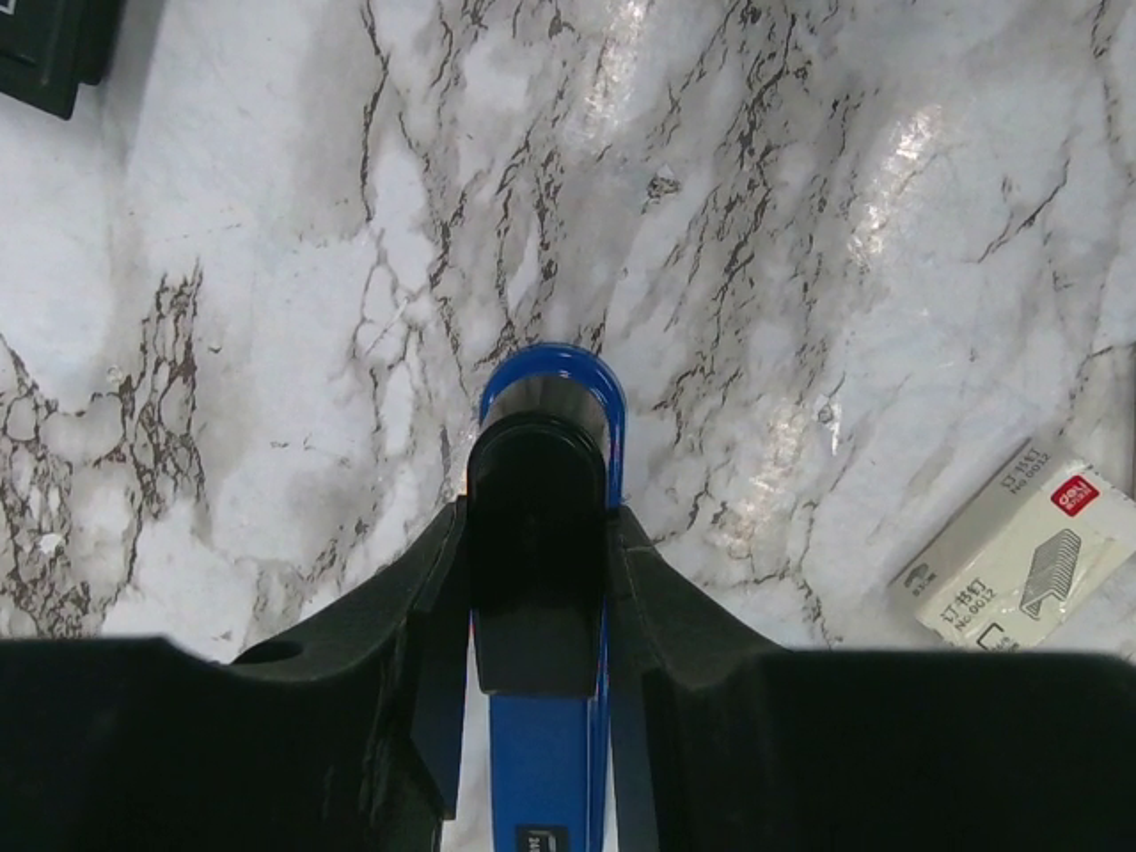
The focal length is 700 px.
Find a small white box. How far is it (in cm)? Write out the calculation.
Position in the image: (1048, 531)
Opposite edges: (944, 637), (1100, 476)
Apparent size = √((1100 − 944)² + (637 − 476)²) = 224 px
Actual size ≈ 5.2 cm
Distance = focal length × actual size / apparent size = 700 × 5.2 / 224 = 16.2 cm
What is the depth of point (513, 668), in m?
0.140
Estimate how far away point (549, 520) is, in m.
0.129
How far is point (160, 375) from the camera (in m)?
0.181
